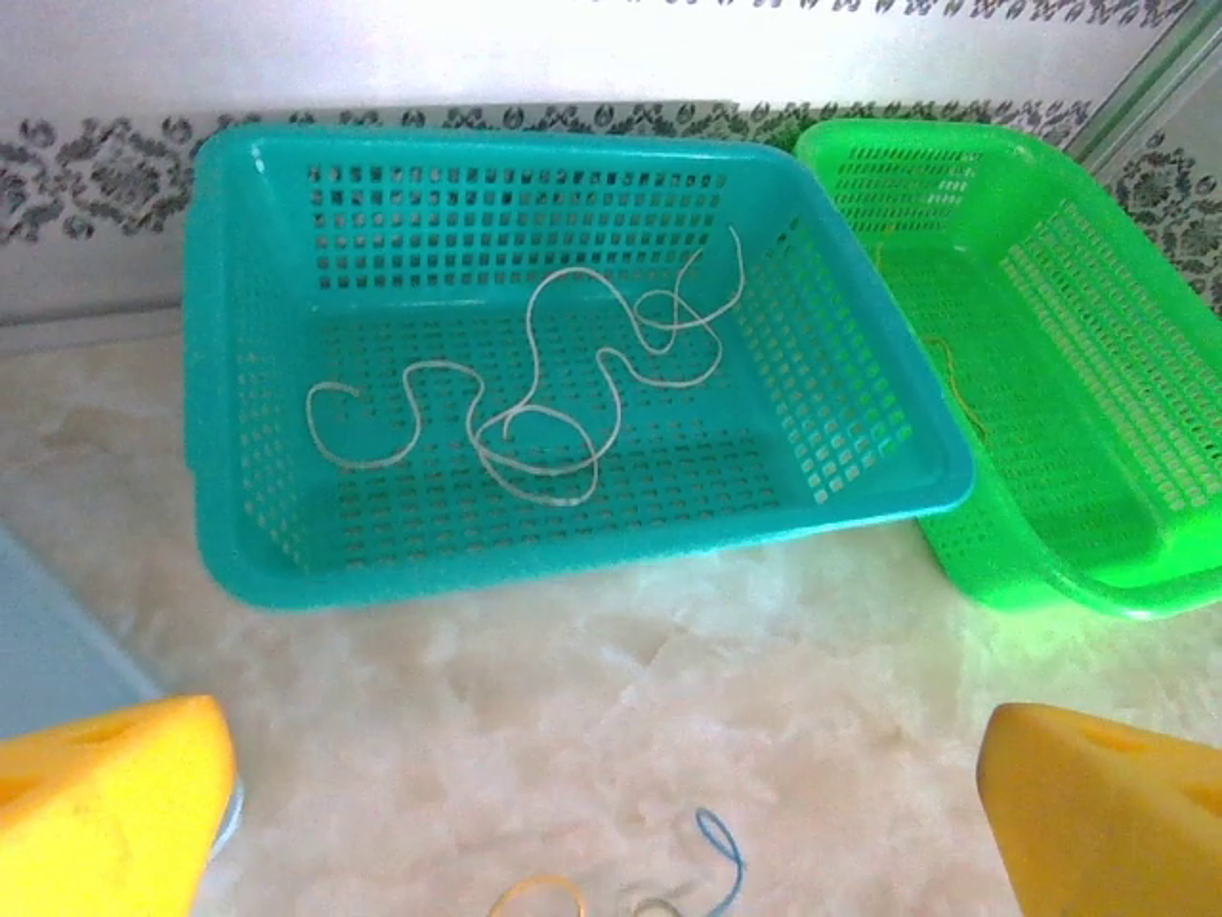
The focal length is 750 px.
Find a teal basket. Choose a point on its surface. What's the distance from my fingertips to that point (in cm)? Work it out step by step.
Where the fingertips would meet: pixel (604, 739), depth ≈ 9.4 cm
Teal basket: pixel (230, 344), depth ≈ 31.6 cm
Ahead = object depth - fingertip depth = 31.6 - 9.4 = 22.2 cm
Right of the fingertips ≈ -15.6 cm
Down from the fingertips ≈ -8.5 cm
Distance = sqrt(ahead^2 + right^2 + down^2) = sqrt(22.2^2 + (-15.6)^2 + (-8.5)^2) = 28.4 cm
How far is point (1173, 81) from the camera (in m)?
0.60
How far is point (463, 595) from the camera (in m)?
0.39
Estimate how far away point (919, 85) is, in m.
0.54
